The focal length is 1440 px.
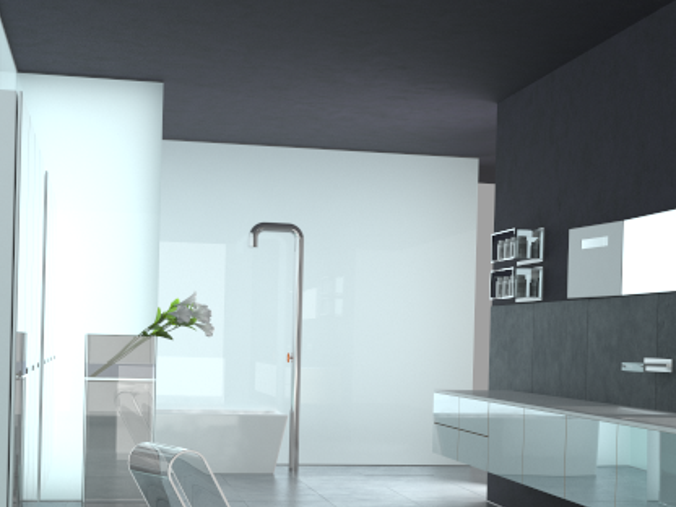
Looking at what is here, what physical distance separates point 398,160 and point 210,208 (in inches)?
92.1

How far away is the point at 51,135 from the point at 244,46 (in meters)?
2.41

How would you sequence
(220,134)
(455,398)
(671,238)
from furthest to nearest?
(220,134) > (455,398) > (671,238)

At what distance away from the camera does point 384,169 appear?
17493mm

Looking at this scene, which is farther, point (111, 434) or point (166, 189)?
point (166, 189)

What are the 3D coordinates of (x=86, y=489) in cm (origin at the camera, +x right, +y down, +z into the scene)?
(-210, 199, 1219)

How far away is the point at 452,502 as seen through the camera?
13325 mm

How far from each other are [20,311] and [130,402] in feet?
18.1

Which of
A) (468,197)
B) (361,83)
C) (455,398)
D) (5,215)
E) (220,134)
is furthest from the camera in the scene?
(468,197)

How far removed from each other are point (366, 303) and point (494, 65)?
591 cm

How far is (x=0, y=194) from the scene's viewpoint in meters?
6.65

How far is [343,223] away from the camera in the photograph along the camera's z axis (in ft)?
57.0

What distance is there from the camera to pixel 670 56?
9506 mm

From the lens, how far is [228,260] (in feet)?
56.2

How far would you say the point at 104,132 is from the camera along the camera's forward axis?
1317cm

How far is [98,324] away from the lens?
42.9 ft

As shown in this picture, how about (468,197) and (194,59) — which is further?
(468,197)

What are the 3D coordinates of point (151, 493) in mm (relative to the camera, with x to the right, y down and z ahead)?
(-1057, 1367, 8243)

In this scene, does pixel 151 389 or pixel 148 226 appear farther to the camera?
pixel 148 226

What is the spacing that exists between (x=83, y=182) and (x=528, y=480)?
17.6ft

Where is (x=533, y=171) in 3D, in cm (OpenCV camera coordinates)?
(170, -71, 1249)

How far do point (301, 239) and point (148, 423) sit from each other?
15.3 ft

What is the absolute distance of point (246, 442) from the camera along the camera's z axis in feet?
52.0
